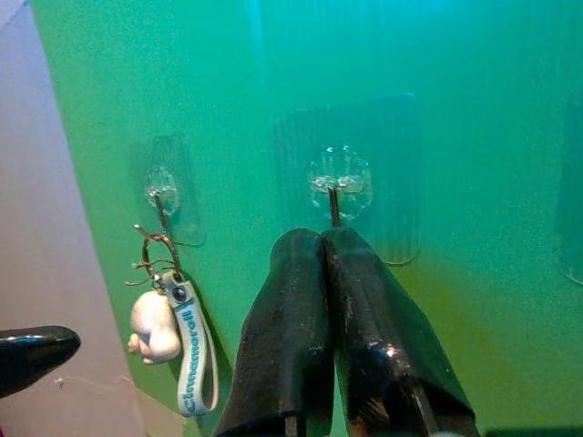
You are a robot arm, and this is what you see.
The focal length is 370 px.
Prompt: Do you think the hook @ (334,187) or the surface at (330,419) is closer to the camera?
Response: the surface at (330,419)

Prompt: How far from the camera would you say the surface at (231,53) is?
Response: 0.128 m

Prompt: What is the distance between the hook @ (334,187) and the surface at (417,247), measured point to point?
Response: 0.031 m

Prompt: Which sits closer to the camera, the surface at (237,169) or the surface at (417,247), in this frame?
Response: the surface at (417,247)

